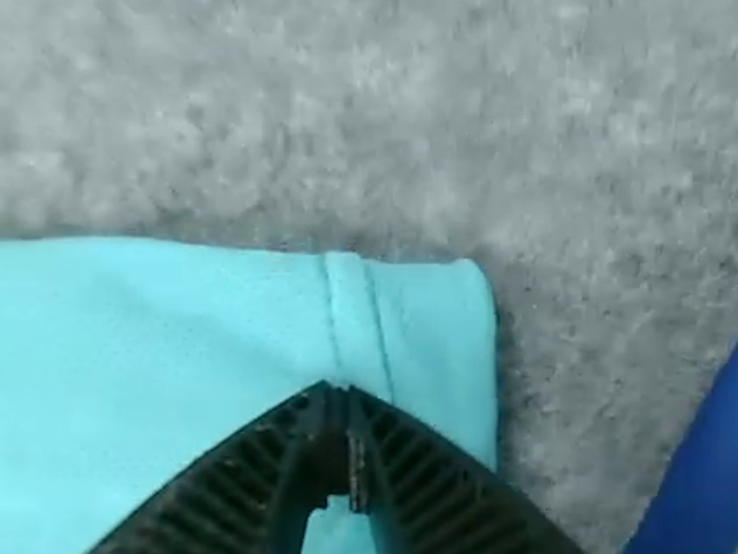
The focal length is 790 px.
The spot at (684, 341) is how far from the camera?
That's 0.130 meters.
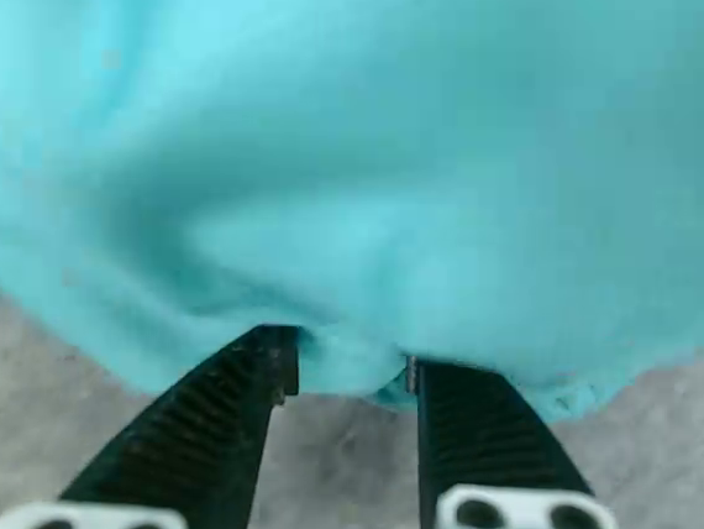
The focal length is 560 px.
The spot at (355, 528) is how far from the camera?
That's 0.151 meters.
